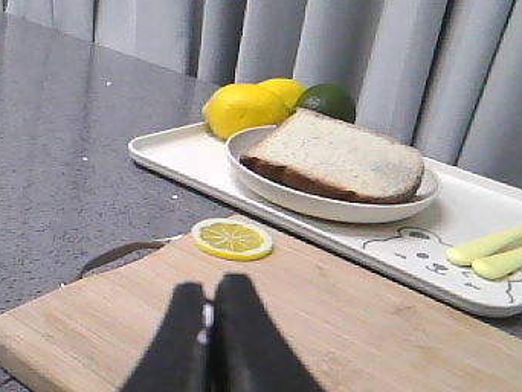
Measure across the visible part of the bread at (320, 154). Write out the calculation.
Physical size: about 13.5 cm
Endpoints: (266, 137), (417, 186)
Apparent size = sqrt((417 - 266)^2 + (186 - 137)^2) = 159 px
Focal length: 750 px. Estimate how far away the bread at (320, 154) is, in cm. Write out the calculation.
Depth = focal length * physical size / apparent size = 750 * 13.5 / 159 = 63.7 cm
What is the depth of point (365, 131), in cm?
68.2
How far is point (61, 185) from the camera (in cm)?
63.2
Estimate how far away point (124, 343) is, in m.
0.400
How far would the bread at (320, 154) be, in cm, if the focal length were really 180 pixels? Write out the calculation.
Depth = focal length * physical size / apparent size = 180 * 13.5 / 159 = 15.3 cm
